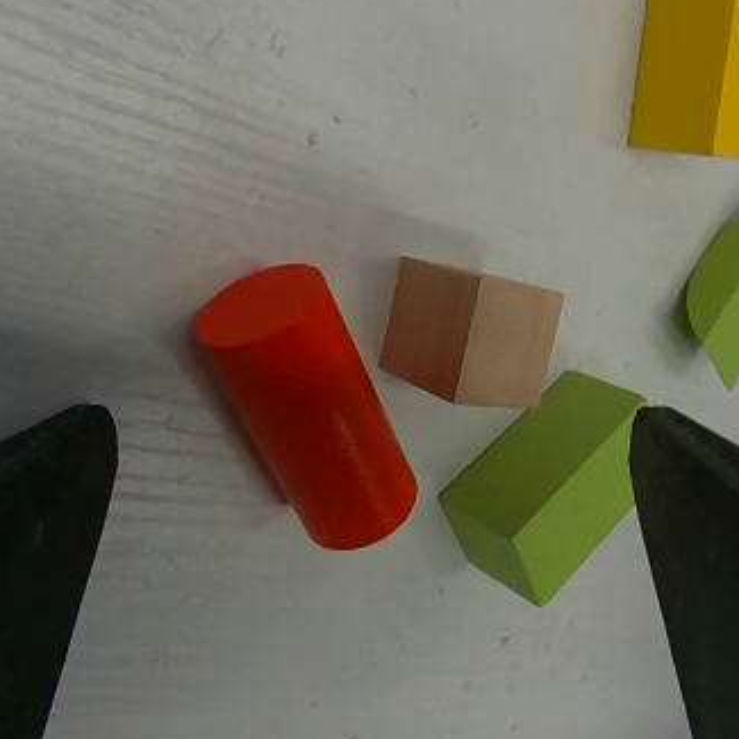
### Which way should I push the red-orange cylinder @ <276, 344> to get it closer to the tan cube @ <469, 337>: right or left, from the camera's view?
Right

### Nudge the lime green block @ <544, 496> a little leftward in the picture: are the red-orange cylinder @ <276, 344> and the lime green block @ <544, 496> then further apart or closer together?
Closer together

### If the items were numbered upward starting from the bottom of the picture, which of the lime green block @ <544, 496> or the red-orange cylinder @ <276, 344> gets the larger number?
The red-orange cylinder

